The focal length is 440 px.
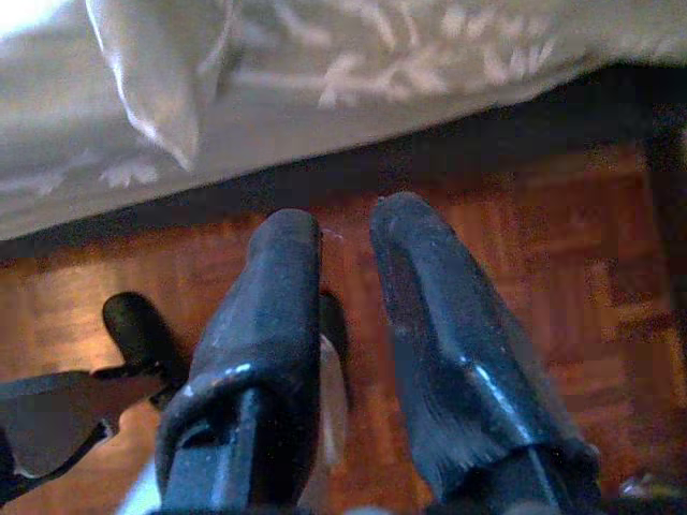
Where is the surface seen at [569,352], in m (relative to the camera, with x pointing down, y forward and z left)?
(0.170, 0.716, -0.379)

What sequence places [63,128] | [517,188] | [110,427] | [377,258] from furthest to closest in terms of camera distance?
[517,188] > [110,427] > [63,128] > [377,258]

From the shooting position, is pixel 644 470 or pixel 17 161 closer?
pixel 17 161

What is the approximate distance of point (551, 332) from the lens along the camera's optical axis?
2.338 feet

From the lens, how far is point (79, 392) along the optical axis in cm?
43.8

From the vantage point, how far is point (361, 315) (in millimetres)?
677

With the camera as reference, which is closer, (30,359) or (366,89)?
(366,89)

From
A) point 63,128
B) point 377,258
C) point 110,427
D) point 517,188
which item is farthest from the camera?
point 517,188

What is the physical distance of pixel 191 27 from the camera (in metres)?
0.193

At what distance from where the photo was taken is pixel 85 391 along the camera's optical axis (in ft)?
1.465

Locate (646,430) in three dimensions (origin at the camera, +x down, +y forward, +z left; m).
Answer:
(0.309, 0.733, -0.522)

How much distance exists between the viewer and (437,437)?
6.3cm

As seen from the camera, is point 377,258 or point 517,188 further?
point 517,188

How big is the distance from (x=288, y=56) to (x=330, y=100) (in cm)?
4.2

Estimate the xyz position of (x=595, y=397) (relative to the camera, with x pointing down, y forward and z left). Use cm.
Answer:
(24.9, 72.5, -42.8)

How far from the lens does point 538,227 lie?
69.7 centimetres

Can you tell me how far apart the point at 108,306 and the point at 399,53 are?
2.053 feet

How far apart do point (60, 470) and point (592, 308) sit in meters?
0.749

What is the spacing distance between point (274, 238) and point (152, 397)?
25.42 inches

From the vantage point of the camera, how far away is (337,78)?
0.249 metres

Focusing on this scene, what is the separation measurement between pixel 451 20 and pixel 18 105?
0.773 feet

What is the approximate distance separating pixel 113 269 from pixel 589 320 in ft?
2.580

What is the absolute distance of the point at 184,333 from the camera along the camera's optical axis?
0.703 metres
